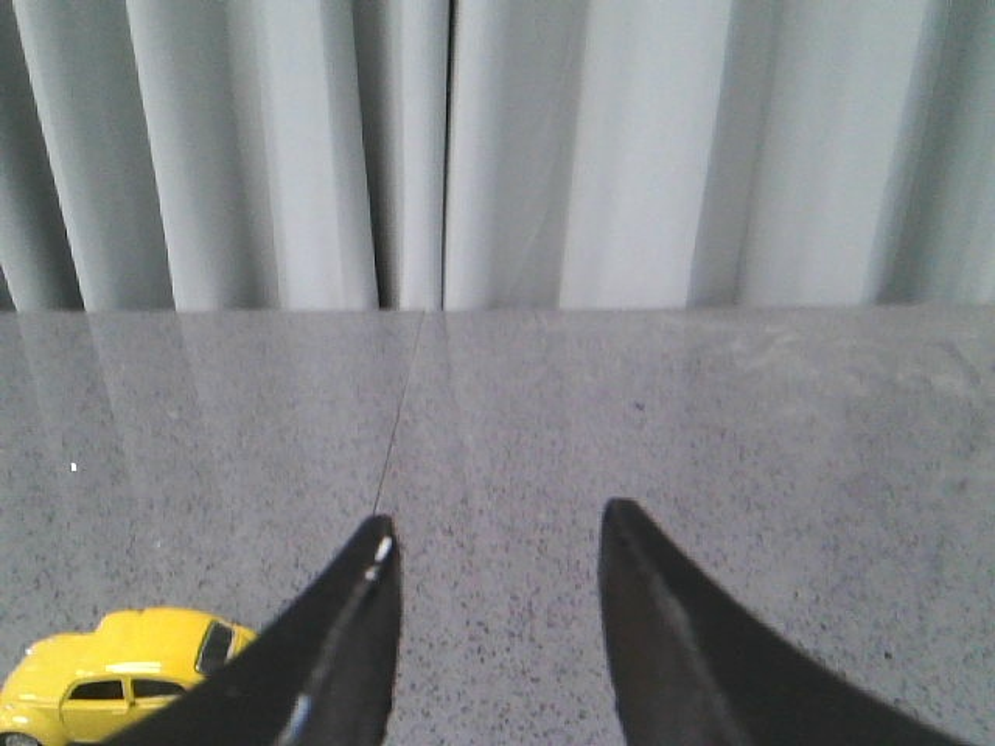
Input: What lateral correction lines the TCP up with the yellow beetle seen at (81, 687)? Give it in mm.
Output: Best guess: 157 millimeters to the left.
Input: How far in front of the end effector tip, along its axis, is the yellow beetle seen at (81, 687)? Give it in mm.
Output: 127 millimeters forward.
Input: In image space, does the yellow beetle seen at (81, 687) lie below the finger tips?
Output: Yes.
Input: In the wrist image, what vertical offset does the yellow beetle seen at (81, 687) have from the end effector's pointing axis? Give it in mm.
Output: A correction of 146 millimeters down.
